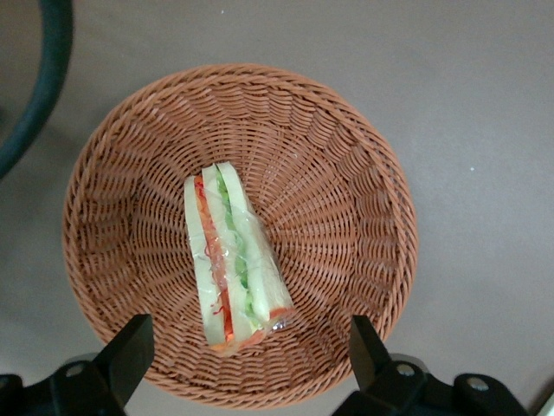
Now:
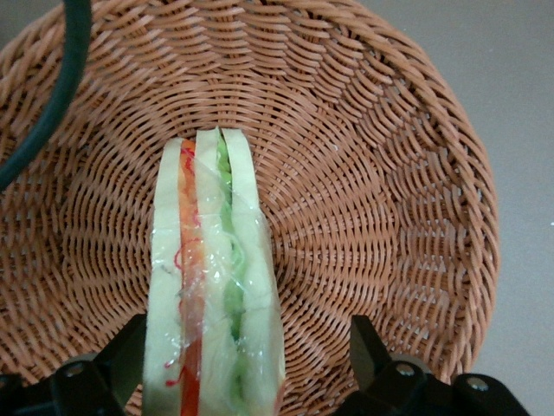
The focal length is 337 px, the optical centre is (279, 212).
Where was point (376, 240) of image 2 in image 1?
[339, 211]
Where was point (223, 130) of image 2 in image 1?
[218, 165]
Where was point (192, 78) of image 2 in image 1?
[191, 133]
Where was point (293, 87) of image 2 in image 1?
[258, 122]
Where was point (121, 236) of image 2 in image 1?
[171, 246]
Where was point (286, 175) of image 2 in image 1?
[266, 183]
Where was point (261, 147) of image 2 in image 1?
[246, 167]
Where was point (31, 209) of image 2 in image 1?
[113, 242]
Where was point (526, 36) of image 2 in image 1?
[415, 41]
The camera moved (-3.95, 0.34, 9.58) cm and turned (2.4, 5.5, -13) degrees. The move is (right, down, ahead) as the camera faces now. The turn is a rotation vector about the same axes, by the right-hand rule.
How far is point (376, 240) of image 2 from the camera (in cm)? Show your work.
Match in image 1: (339, 211)
Lens distortion: small
With the camera's turn undone = (339, 211) rotated by (-2.4, -5.5, 13) degrees = (304, 235)
Parallax in x = 304 − 376 = -72 px
Pixels from centre = 304 − 279 = 25 px
Depth = (focal length × move right − pixels from centre × move ahead) ÷ parallax = (337 × (-3.95) − 25 × 9.58) ÷ (-72) = (-1331.15 − 239.5) ÷ (-72) = -1570.65 ÷ (-72) = 21.8 cm
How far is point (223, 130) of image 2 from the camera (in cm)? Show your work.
Match in image 1: (218, 165)
Lens distortion: small
With the camera's turn undone = (218, 165) rotated by (-2.4, -5.5, 13) degrees = (195, 162)
Parallax in y = 162 − 130 = 32 px
Pixels from centre = 162 − 212 = -50 px
Depth = (focal length × move down − pixels from centre × move ahead) ÷ parallax = (337 × 0.34 − (-50) × 9.58) ÷ 32 = (114.58 − (-479)) ÷ 32 = 593.58 ÷ 32 = 18.5 cm
